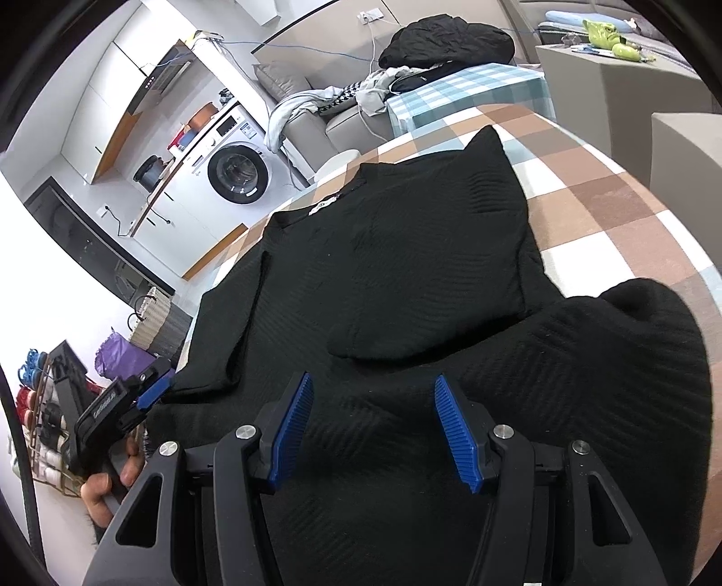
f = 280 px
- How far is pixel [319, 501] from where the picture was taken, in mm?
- 166 millimetres
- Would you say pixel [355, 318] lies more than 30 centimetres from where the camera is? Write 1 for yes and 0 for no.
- 0
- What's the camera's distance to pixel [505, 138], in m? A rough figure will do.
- 0.30 metres
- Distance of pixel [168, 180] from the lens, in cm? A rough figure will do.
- 192 centimetres
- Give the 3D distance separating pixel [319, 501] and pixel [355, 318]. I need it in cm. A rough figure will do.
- 15 centimetres
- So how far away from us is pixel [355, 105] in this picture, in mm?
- 1515 millimetres
